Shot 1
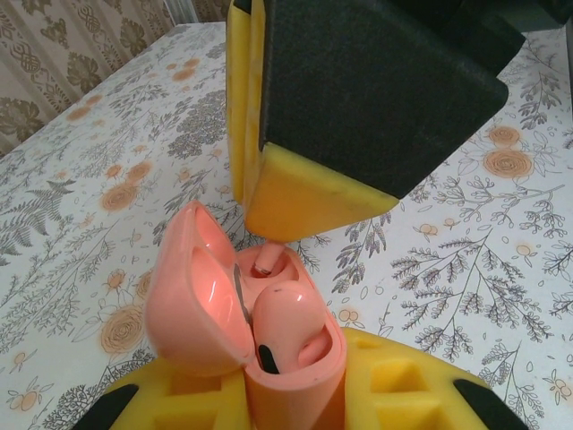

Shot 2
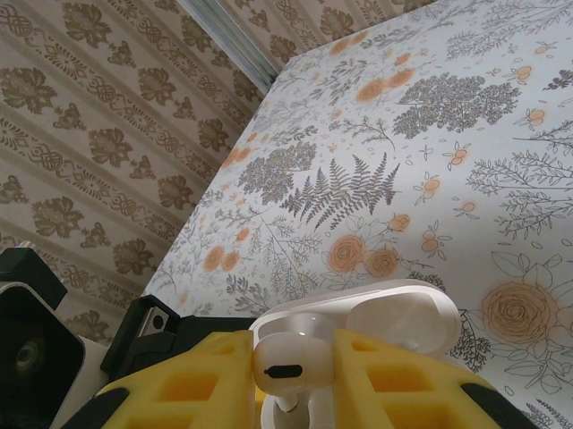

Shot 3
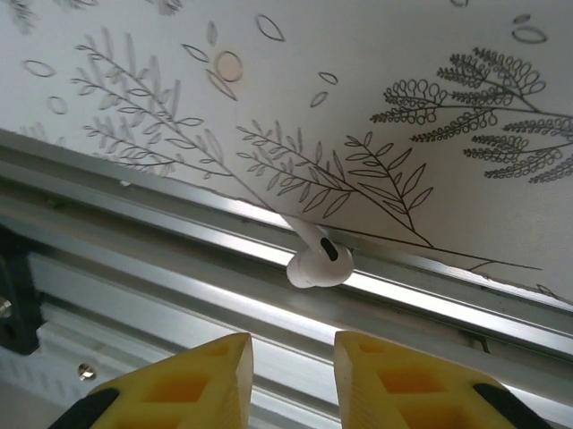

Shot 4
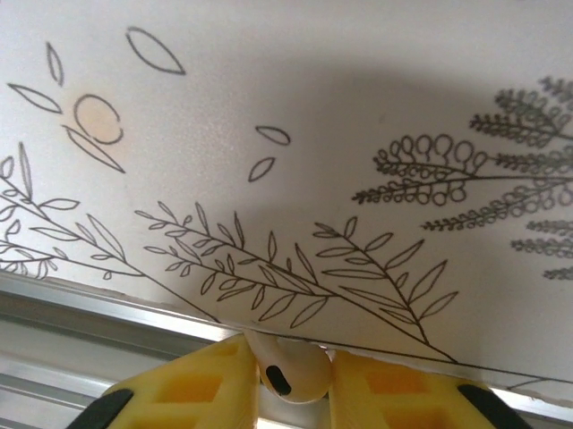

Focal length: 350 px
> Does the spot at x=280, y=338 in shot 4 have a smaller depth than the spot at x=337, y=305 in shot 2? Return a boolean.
True
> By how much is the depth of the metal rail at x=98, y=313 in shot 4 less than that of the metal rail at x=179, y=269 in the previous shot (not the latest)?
1.0 in
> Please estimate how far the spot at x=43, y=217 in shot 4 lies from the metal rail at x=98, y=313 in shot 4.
2.0 in
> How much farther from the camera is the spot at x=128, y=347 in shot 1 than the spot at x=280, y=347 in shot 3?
5.5 in
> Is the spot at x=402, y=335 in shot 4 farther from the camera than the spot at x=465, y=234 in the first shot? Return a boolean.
False
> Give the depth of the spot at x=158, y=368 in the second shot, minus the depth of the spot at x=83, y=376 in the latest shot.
-1.0 in
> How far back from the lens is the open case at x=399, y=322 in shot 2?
3.7 in
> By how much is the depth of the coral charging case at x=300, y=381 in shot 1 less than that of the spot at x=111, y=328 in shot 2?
21.6 in
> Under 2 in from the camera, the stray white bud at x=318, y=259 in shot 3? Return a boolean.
False
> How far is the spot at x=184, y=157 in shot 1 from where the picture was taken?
16.6 in
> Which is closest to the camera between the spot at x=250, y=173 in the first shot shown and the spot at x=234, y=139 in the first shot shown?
The spot at x=250, y=173 in the first shot shown
